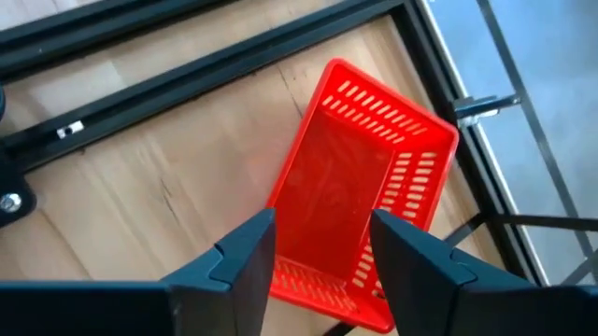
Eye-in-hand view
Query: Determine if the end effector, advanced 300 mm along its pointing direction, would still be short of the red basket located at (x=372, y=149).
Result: no
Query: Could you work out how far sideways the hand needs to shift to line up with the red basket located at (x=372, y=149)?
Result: For the red basket located at (x=372, y=149): 0.052 m right.
